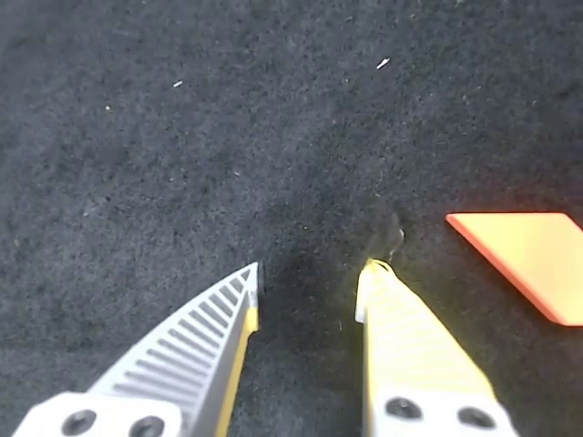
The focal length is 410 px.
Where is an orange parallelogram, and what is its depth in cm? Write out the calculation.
Pixel: (533, 259)
Edge pixels: (506, 279), (566, 217)
Apparent span = sqrt((566 - 506)**2 + (279 - 217)**2) = 86 px
True span ~ 2.6 cm
Distance from the camera = focal length * true span / apparent span = 410 * 2.6 / 86 = 12.4 cm
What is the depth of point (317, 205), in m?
0.13
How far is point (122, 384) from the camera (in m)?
0.08
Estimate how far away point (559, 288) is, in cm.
12.9
